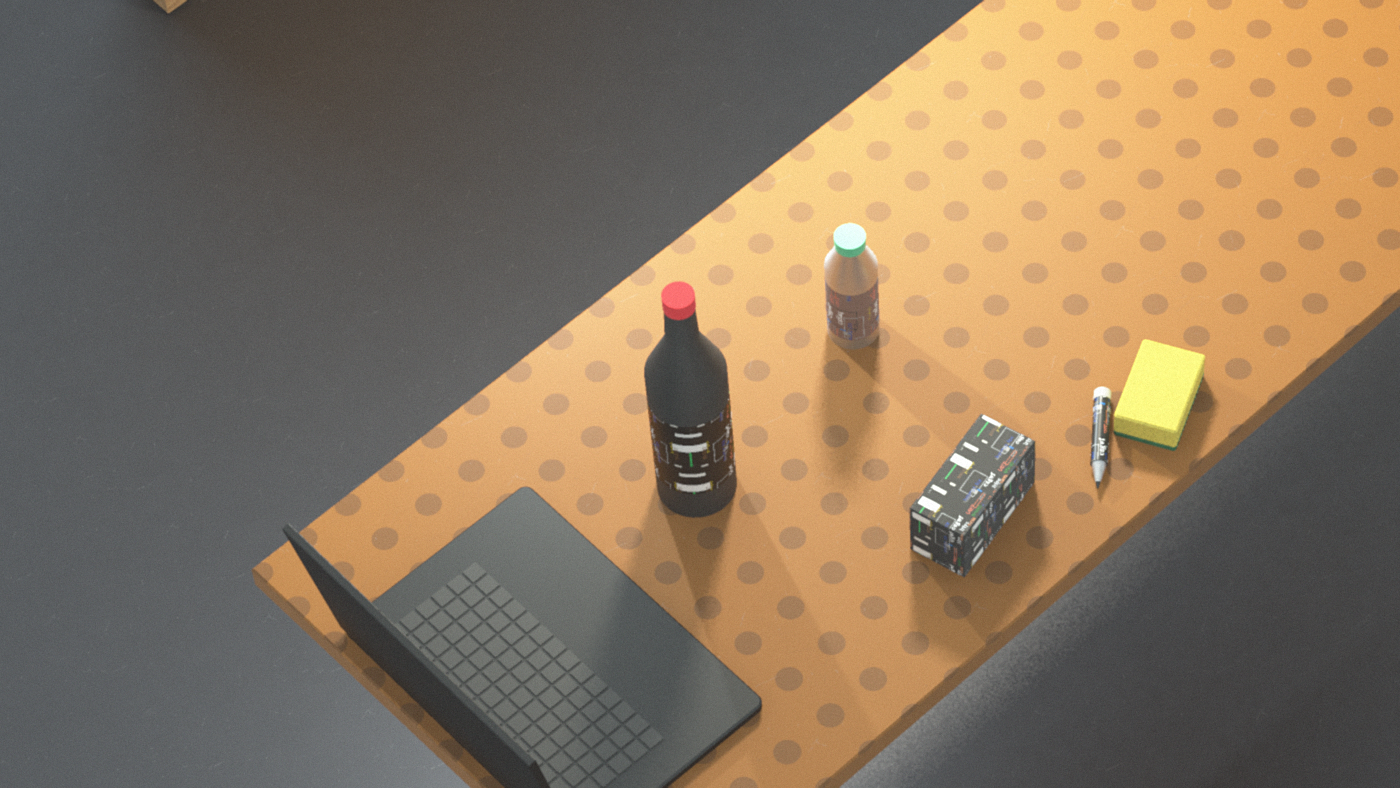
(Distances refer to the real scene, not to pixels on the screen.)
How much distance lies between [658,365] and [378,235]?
1331 millimetres

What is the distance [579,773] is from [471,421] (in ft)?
1.35

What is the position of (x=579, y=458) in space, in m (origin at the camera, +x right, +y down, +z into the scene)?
(-0.114, 0.061, 3.871)

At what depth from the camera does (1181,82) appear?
4094mm

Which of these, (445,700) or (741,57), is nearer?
(445,700)

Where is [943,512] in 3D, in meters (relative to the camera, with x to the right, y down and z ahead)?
(0.223, 0.108, 3.730)

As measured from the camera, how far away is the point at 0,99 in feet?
16.72

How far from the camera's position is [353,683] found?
180.16 inches

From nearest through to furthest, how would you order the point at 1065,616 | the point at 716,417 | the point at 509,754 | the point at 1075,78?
the point at 509,754 < the point at 716,417 < the point at 1075,78 < the point at 1065,616

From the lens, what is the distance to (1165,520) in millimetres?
4642

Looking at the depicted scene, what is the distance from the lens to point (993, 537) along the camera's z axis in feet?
12.44

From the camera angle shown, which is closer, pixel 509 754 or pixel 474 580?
pixel 509 754

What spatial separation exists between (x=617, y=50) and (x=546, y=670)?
5.003 ft

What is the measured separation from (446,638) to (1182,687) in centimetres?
108.8

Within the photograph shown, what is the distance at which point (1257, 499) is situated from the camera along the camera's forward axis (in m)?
4.65

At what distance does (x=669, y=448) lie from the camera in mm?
3740

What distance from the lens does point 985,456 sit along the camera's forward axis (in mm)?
3763

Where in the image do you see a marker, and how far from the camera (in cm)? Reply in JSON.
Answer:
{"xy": [1100, 432], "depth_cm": 383.6}
